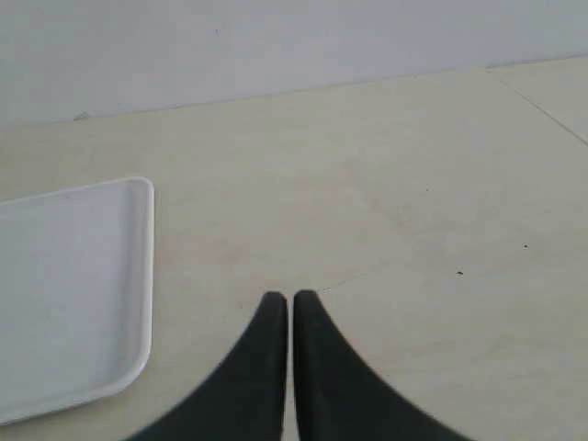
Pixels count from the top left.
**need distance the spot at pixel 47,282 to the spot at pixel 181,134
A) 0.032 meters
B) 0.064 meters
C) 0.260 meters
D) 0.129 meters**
C

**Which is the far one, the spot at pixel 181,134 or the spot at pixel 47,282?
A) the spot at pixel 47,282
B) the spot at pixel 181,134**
B

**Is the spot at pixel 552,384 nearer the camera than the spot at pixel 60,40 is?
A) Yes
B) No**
A

